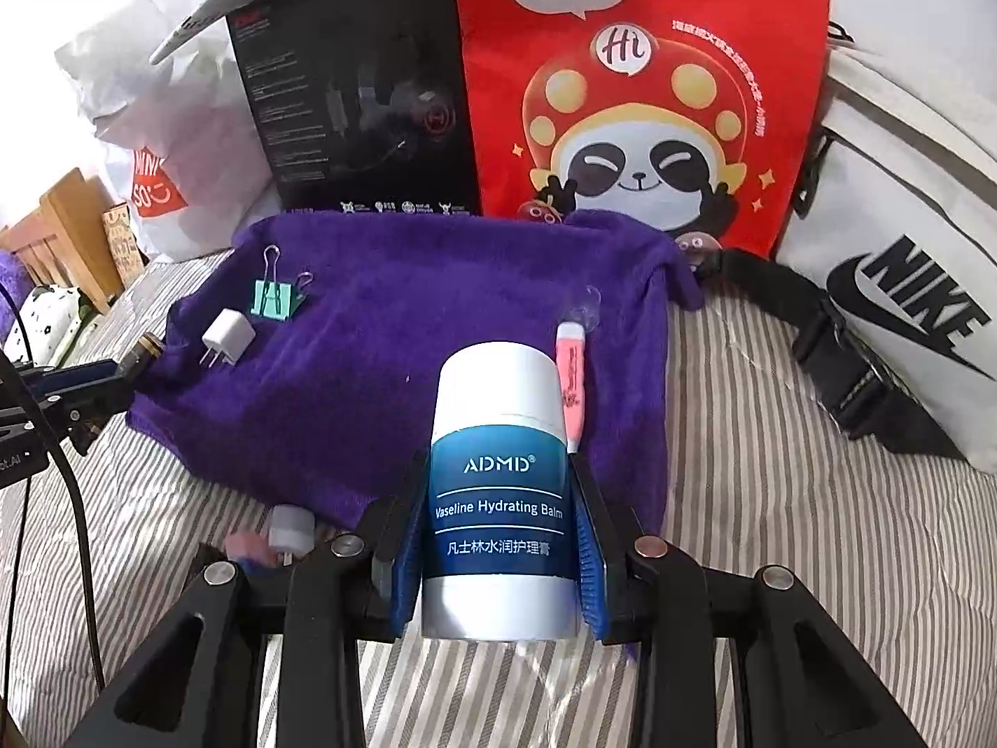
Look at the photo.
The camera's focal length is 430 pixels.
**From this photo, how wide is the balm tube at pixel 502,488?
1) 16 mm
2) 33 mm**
2) 33 mm

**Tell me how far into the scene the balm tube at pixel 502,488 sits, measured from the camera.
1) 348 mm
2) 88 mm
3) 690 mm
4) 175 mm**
2) 88 mm

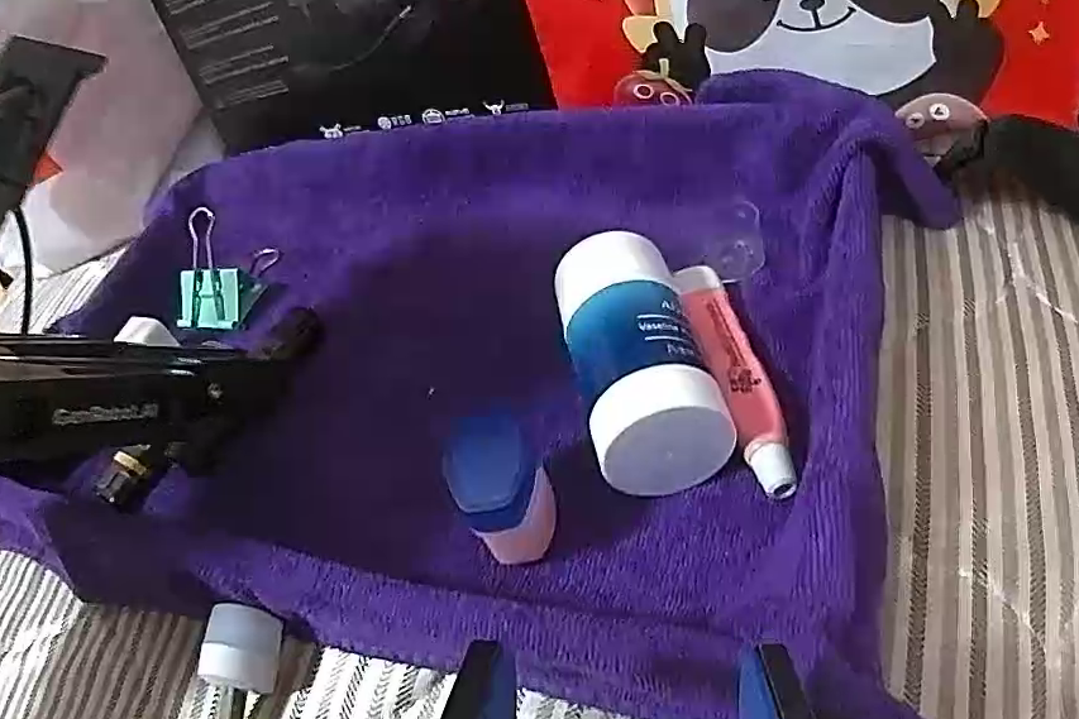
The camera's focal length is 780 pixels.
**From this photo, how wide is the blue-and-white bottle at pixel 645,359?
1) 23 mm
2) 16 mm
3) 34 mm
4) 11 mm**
3) 34 mm

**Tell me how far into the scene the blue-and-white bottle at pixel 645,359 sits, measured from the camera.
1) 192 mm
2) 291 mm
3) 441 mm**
1) 192 mm

